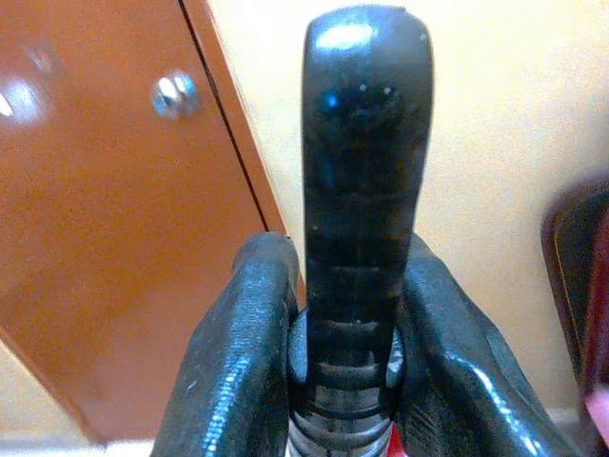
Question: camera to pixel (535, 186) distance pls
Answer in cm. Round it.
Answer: 58 cm

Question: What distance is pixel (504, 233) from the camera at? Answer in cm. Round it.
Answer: 62 cm

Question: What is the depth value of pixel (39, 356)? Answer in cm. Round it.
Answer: 99 cm

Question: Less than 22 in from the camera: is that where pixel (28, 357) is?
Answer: no

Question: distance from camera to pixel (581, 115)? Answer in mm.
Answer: 519 mm

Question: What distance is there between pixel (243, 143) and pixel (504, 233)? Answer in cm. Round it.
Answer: 45 cm

